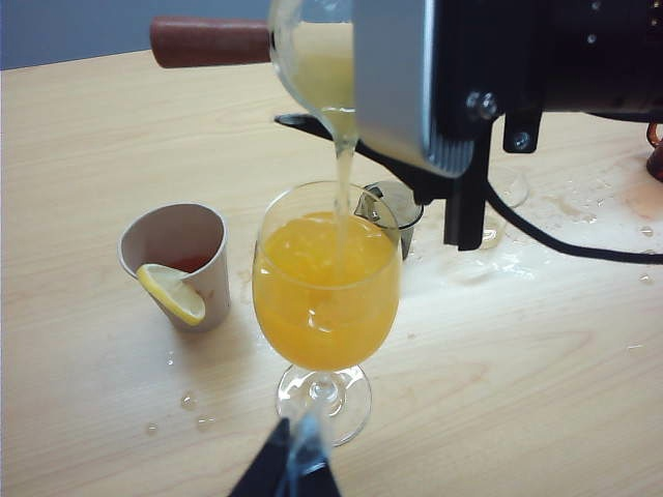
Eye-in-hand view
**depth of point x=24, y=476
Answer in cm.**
32.7 cm

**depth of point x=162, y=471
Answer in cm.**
33.2 cm

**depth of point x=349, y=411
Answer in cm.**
36.1 cm

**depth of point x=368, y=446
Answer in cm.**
34.5 cm

